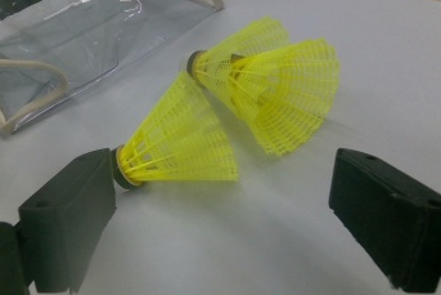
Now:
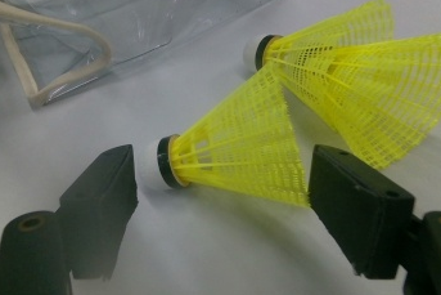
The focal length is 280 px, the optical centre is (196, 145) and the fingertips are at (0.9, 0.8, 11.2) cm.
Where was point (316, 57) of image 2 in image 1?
[228, 67]
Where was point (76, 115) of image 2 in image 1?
[41, 139]
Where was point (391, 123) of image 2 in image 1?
[297, 113]
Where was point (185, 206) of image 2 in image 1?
[142, 203]
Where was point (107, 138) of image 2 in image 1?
[69, 155]
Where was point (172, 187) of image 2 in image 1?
[127, 189]
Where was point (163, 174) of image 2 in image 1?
[117, 179]
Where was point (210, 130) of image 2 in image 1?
[145, 134]
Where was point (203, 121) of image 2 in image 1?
[140, 128]
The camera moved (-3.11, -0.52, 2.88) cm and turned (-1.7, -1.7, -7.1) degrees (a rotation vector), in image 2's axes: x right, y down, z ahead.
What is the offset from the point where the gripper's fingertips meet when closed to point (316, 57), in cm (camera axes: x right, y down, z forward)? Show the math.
In image 1: (228, 67)
Lens distortion: small
With the camera's turn undone = (228, 67) rotated by (1.7, 1.7, 7.1) degrees = (247, 63)
Parallax in x = 247 - 316 = -69 px
Pixels from centre = 247 - 196 = 51 px
Depth = (focal length * move right - pixels from centre * move ahead) / parallax = (280 * (-3.11) - 51 * 2.88) / (-69) = (-870.8 - 146.88) / (-69) = -1017.68 / (-69) = 14.7 cm
Right of the camera = (x - centre x) * depth / focal length = (316 - 196) * 14.7 / 280 = 6.3 cm
Down from the camera = (y - centre y) * depth / focal length = (57 - 145) * 14.7 / 280 = -4.6 cm
Offset = (right, down, depth) - fingertips = (6.3, -4.6, 14.7) - (0.9, 0.8, 11.2) = (5.4, -5.4, 3.5) cm
Between the fingers? no
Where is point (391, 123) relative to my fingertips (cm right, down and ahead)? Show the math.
In image 1: (297, 113)
Lens distortion: small
With the camera's turn undone = (297, 113) rotated by (1.7, 1.7, 7.1) degrees = (311, 118)
Parallax in x = 311 - 391 = -80 px
Pixels from centre = 311 - 196 = 115 px
Depth = (focal length * move right - pixels from centre * move ahead) / parallax = (280 * (-3.11) - 115 * 2.88) / (-80) = (-870.8 - 331.2) / (-80) = -1202 / (-80) = 15.0 cm
Right of the camera = (x - centre x) * depth / focal length = (391 - 196) * 15.0 / 280 = 10.4 cm
Down from the camera = (y - centre y) * depth / focal length = (123 - 145) * 15.0 / 280 = -1.2 cm
Offset = (right, down, depth) - fingertips = (10.4, -1.2, 15.0) - (0.9, 0.8, 11.2) = (9.5, -2.0, 3.8) cm
Between the fingers? no
